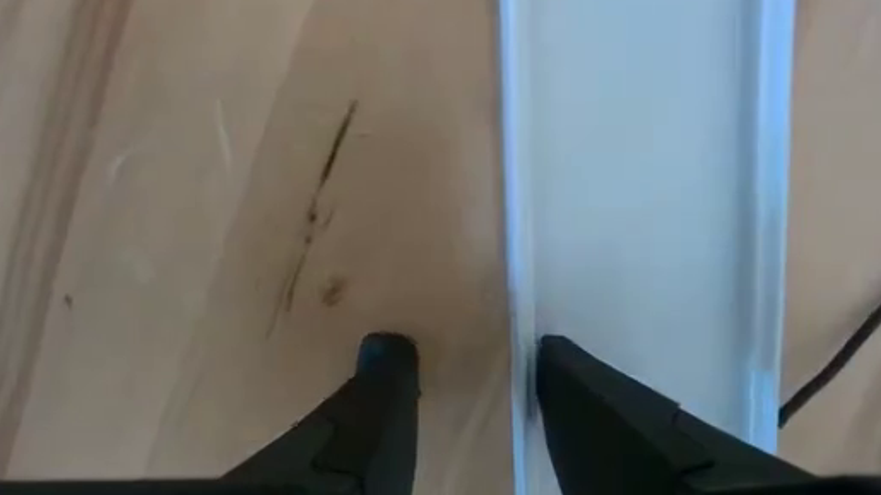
In the left-right direction, the white channel strip at (519,286) is displaced from the claw by 0.2 in right.
Per the wrist feed, pointing the jaws at the white channel strip at (519,286) needs a move up.
